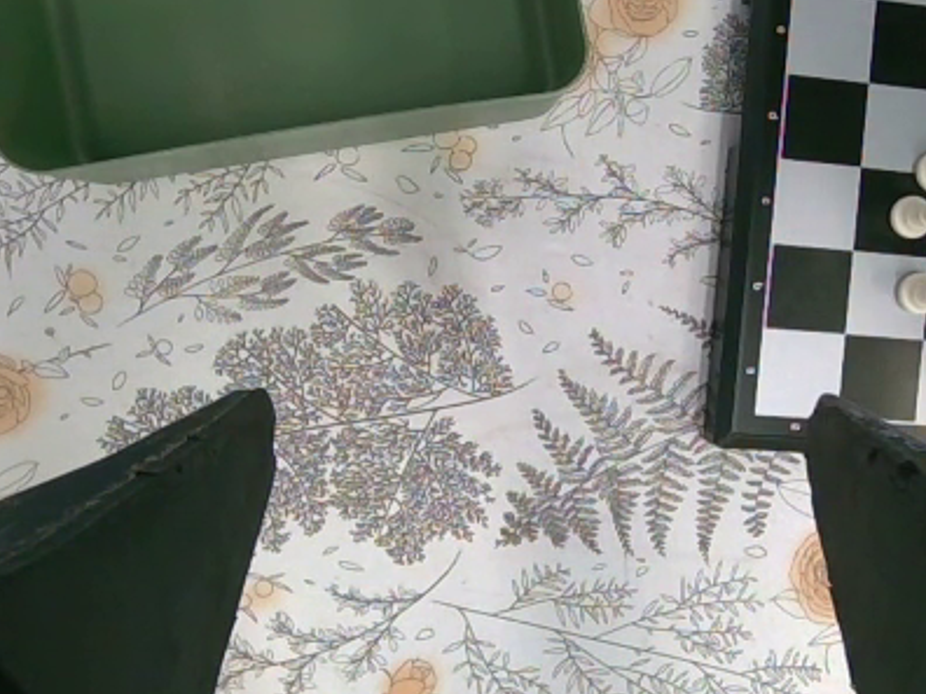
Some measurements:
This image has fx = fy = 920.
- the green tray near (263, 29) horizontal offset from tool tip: 102 mm to the left.
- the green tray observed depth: 331 mm.
